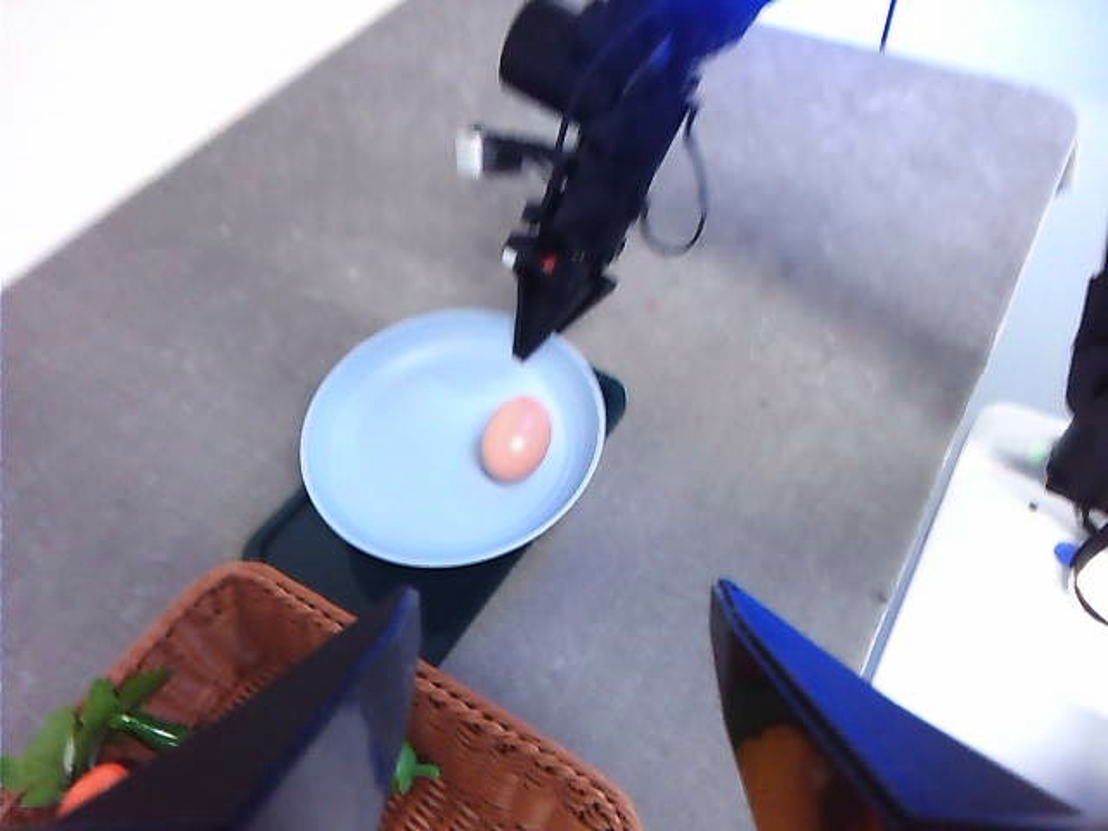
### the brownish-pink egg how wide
1.9 inches

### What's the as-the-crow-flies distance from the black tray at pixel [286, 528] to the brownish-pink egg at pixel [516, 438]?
6.9 inches

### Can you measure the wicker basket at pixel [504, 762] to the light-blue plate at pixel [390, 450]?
10.1 inches

